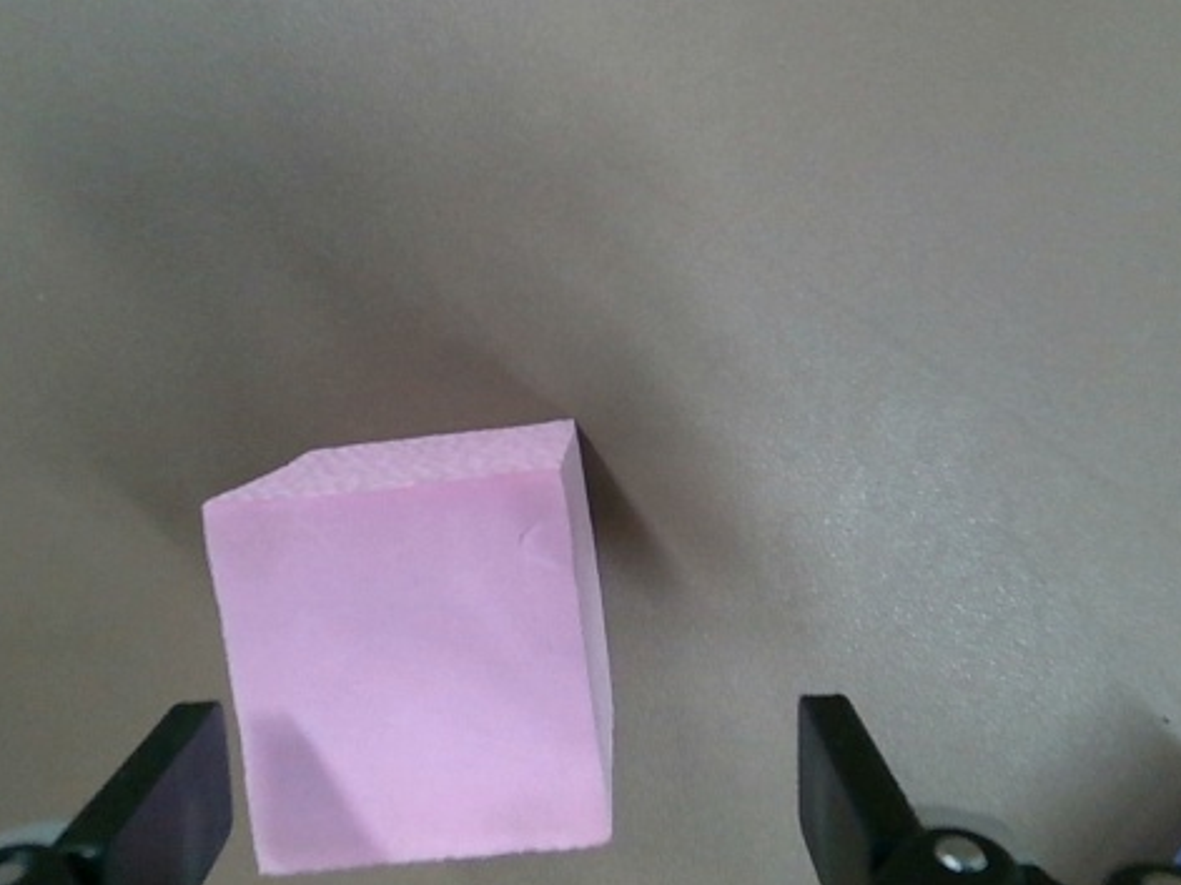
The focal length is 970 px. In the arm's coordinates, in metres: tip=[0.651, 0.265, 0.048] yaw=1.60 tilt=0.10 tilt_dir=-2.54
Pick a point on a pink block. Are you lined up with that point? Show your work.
Pink block: at (409, 602)
Spot straight below the gripper: (516, 710)
Error right in the image ≈ -0.015 m
Error up in the image ≈ 0.021 m
Image right, in the arm's axes = (cos(yaw), sin(yaw)) = (cos(1.60), sin(1.60)) = (-0.029, 1.000)
Image up, in the arm's axes = (-sin(yaw), cos(yaw)) = (-1.000, -0.029)
Move = error right × image right + error up × image up = -0.015 × (-0.029, 1.000) + 0.021 × (-1.000, -0.029) = (-0.021, -0.016) m
Target = tip + move = (0.651, 0.265) + (-0.021, -0.016) = (0.630, 0.249) m
Distance to move = √((-0.021)² + (-0.016)²) = 0.026 m
Lined up (within 0.02 m)? 0.026 ≥ 0.02, so no
